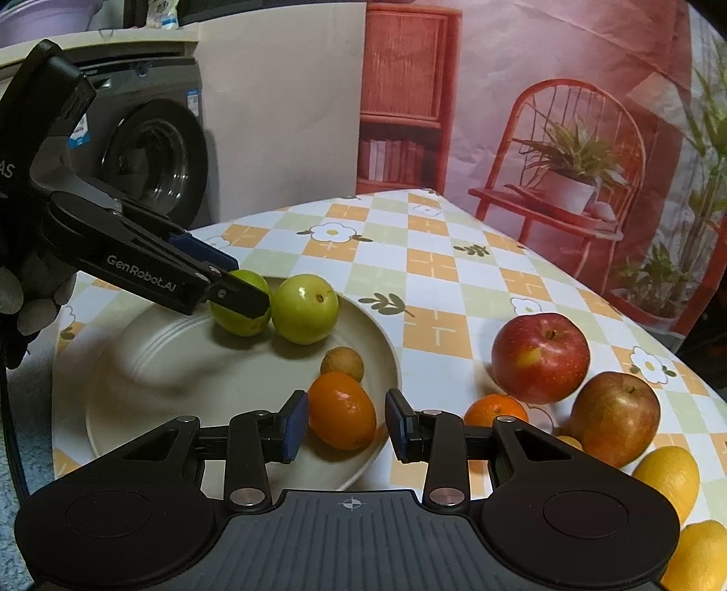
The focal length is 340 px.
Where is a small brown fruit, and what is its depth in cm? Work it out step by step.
Location: (342, 364)
Edge pixels: (323, 358), (364, 367)
Span in the image = √((364 - 323)² + (367 - 358)²) = 42 px
Physical span ≈ 2.5 cm
Depth = focal length × physical span / span in the image = 340 × 2.5 / 42 = 20.2 cm
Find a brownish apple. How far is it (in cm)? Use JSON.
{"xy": [614, 418], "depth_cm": 14.5}
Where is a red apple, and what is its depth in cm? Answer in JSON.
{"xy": [540, 357], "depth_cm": 17.8}
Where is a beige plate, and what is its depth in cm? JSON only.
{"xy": [150, 391], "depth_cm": 19.4}
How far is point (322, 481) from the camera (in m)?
0.156
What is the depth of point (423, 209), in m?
0.488
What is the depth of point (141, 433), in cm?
16.8
